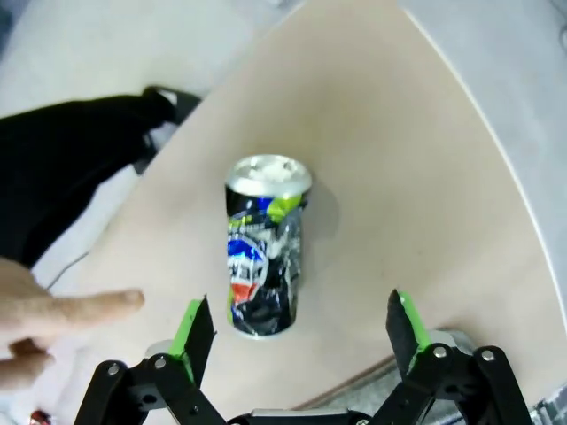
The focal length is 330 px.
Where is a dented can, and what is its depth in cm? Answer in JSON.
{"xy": [265, 249], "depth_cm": 18.8}
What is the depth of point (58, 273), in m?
1.43
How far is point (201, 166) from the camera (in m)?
0.21
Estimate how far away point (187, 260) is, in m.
0.25
